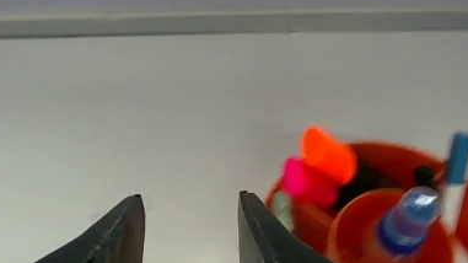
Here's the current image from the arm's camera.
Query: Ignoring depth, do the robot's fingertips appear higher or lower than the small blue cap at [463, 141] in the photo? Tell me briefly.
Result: In the photo, the robot's fingertips appear lower than the small blue cap at [463, 141].
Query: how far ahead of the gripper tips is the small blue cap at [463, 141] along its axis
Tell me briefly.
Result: Close to 9.6 centimeters.
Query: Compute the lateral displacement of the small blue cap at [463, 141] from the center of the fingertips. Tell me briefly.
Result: Just about 15.2 centimeters right.
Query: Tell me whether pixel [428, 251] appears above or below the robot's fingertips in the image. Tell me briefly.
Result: In the image, pixel [428, 251] is below the robot's fingertips.
